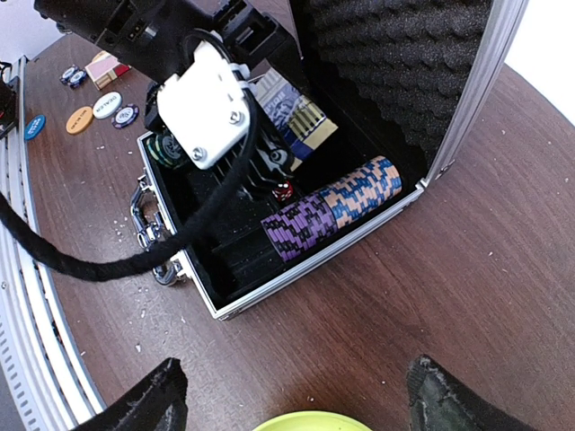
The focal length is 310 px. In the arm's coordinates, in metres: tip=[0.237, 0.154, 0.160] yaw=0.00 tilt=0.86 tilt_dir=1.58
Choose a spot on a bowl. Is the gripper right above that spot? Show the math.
Bowl: pixel (310, 420)
Spot straight below the gripper: (299, 362)
Offset right in the image ≈ 0.008 m
Offset up in the image ≈ -0.045 m
Image right, in the arm's axes = (cos(yaw), sin(yaw)) = (cos(0.00), sin(0.00)) = (1.000, 0.000)
Image up, in the arm's axes = (-sin(yaw), cos(yaw)) = (0.000, 1.000)
Move = offset right × image right + offset up × image up = 0.008 × (1.000, 0.000) + (-0.045) × (0.000, 1.000) = (0.008, -0.045) m
Goal = tip + move = (0.237, 0.154) + (0.008, -0.045) = (0.245, 0.109) m
Distance to move = √(0.008² + (-0.045)²) = 0.046 m
Lined up (within 0.02 m)? 0.046 ≥ 0.02, so no
